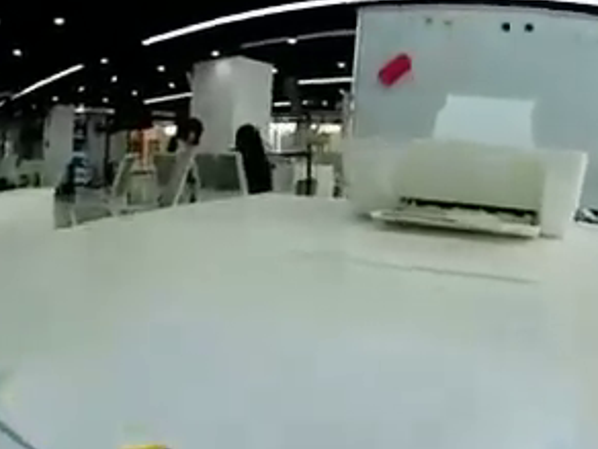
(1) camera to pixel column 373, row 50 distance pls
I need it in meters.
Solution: 1.265 meters or so.
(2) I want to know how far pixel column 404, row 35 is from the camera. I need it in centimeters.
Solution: Close to 121.2 centimeters.
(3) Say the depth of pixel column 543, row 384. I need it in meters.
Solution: Close to 0.185 meters.
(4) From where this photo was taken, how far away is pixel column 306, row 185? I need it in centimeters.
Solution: Depth: 393.2 centimeters.
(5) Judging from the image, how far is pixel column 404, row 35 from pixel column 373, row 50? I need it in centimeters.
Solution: 10.6 centimeters
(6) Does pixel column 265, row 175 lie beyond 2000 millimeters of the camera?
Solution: Yes.
